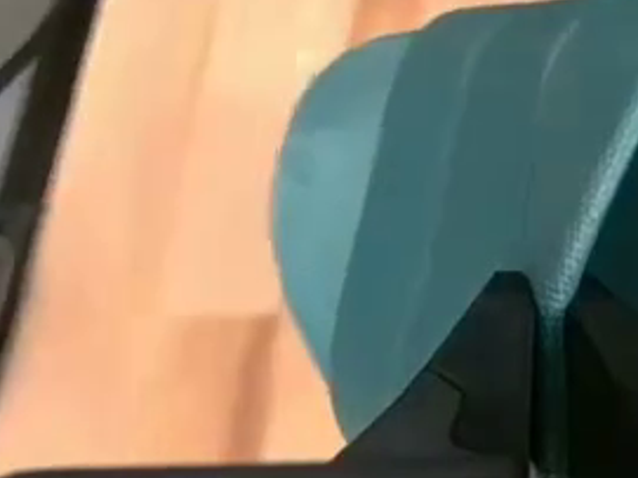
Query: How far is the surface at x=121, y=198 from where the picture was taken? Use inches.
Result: 11.2 inches
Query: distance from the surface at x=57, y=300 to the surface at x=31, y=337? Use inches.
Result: 0.6 inches
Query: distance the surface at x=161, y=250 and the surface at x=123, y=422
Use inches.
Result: 2.2 inches
